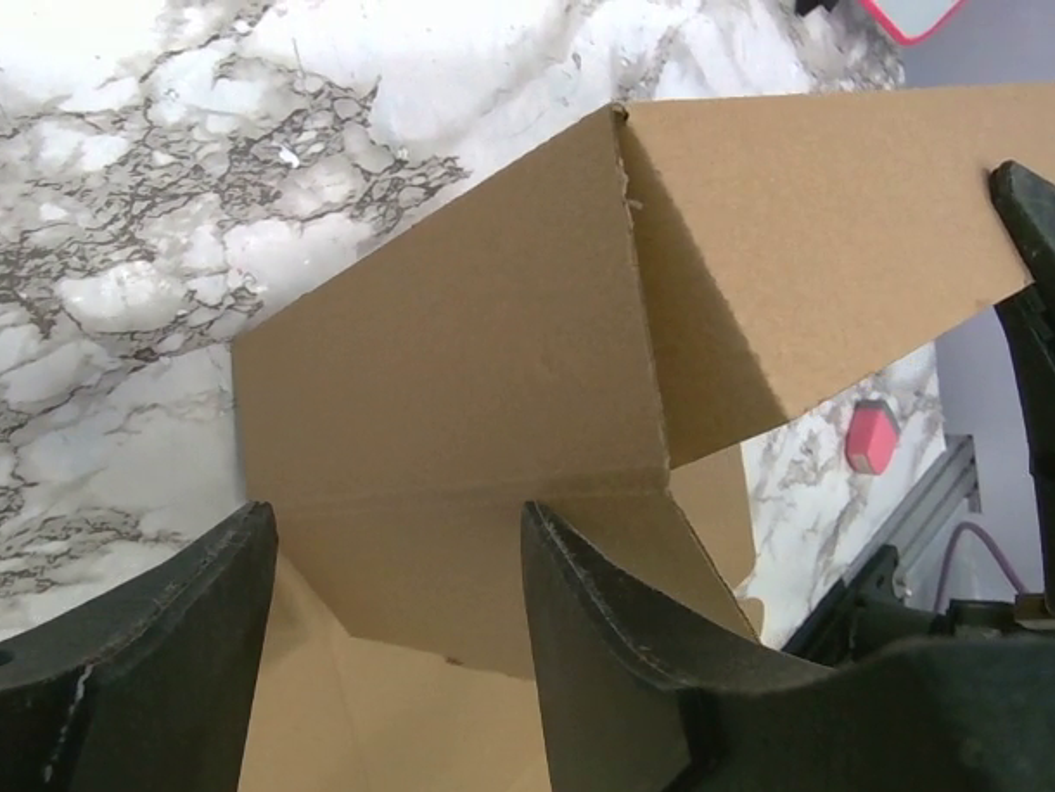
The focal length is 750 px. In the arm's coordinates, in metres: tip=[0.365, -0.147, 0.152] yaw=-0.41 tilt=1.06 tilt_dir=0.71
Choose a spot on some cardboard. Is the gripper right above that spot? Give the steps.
Cardboard: at (728, 246)
Spot straight below the gripper: (160, 487)
Error right in the picture ≈ 0.030 m
Error up in the picture ≈ 0.048 m
Picture right, in the arm's axes = (cos(yaw), sin(yaw)) = (cos(-0.41), sin(-0.41)) = (0.917, -0.399)
Picture up, in the arm's axes = (-sin(yaw), cos(yaw)) = (0.399, 0.917)
Move = error right · picture right + error up · picture up = 0.030 · (0.917, -0.399) + 0.048 · (0.399, 0.917) = (0.047, 0.032) m
Goal = tip + move = (0.365, -0.147) + (0.047, 0.032) = (0.412, -0.115) m
Distance to move = √(0.047² + 0.032²) = 0.057 m
Lined up (within 0.02 m)? 0.057 ≥ 0.02, so no
